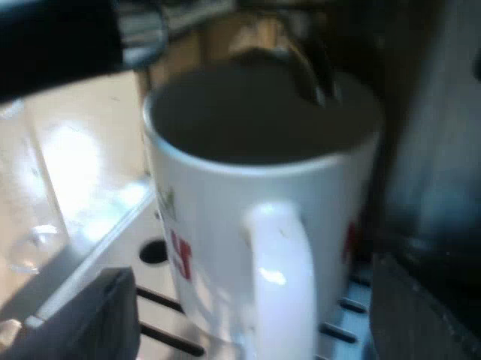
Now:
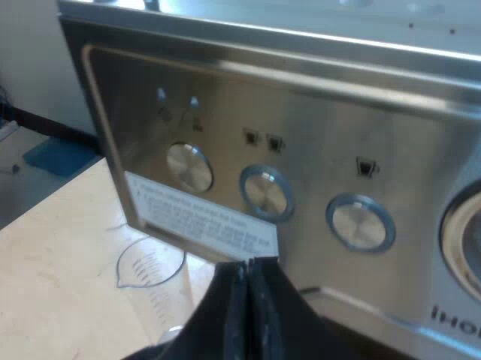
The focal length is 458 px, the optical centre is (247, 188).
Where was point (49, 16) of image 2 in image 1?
out of view
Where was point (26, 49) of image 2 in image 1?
out of view
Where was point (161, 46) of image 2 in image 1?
out of view
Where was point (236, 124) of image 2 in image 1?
out of view
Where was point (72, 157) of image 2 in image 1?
out of view
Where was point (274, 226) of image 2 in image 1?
out of view
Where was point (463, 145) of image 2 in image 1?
out of view
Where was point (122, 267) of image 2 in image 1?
out of view
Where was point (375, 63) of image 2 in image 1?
out of view
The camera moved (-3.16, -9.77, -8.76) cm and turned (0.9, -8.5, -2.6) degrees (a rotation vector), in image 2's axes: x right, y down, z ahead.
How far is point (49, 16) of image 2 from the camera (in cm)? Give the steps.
Same point in image 1: out of view, so can't triangulate
Depth ≈ 153.2 cm
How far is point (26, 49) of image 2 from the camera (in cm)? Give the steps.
Same point in image 1: out of view, so can't triangulate
Depth ≈ 172.4 cm
